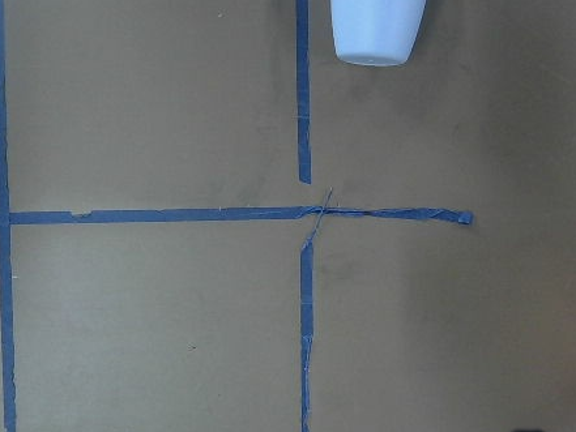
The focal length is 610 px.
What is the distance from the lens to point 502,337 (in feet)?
1.652

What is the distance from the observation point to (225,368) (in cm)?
49.6

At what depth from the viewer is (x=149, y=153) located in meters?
0.486

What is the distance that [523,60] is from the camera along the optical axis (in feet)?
1.621

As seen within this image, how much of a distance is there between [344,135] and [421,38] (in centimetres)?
9.8

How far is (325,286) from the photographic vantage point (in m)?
0.496

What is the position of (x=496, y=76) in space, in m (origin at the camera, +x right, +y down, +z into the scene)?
(0.168, -0.112, 0.494)

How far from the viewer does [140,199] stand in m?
0.488

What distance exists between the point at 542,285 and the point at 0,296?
444 millimetres

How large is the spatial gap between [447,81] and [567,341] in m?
0.236

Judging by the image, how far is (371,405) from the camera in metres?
0.502

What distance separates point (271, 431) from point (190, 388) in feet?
0.250

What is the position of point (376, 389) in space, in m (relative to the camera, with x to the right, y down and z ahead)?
(0.074, 0.144, 0.502)

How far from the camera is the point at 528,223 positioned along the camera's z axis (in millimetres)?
500

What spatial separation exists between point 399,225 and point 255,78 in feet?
0.543

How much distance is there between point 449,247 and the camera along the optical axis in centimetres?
49.8

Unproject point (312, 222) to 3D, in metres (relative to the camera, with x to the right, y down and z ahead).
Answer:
(0.020, 0.005, 0.494)

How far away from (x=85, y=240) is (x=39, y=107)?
0.112 meters
